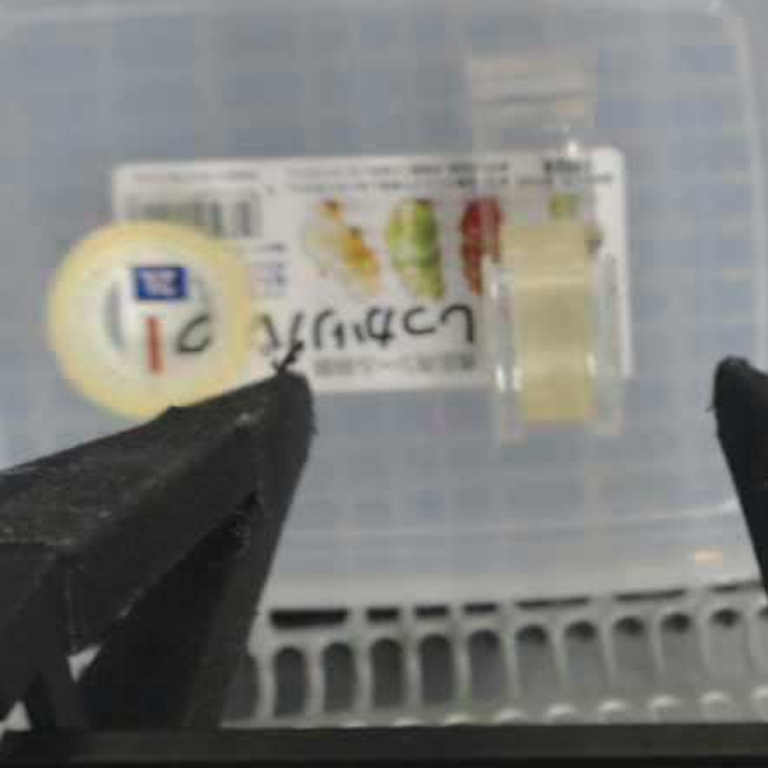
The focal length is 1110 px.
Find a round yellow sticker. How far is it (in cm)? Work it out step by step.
Pixel: (148, 306)
Opposite edges: (47, 319), (251, 319)
Apparent size = 251 - 47 = 204 px
Actual size ≈ 4.3 cm
Distance = focal length * actual size / apparent size = 1110 * 4.3 / 204 = 23.4 cm
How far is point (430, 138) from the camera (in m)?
0.254
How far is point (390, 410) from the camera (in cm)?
25.7
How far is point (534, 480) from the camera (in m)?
0.260
